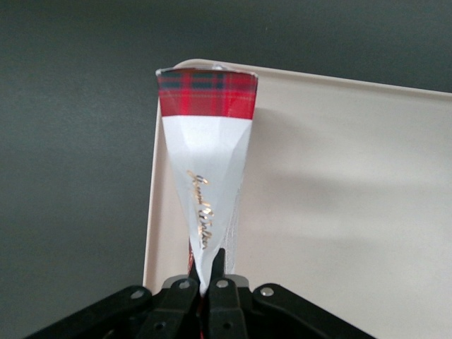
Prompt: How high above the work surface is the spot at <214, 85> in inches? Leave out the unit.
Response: 5.2

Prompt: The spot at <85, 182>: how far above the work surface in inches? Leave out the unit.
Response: 0.0

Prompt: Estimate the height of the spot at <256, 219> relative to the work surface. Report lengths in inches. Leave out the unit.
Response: 0.0

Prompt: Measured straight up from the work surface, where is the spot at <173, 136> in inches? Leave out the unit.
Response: 5.2

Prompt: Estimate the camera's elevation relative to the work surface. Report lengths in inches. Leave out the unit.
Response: 10.3

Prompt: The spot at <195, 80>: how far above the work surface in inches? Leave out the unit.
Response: 5.2

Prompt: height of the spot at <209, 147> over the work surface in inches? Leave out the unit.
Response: 5.4

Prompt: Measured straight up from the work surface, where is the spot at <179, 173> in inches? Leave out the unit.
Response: 5.3

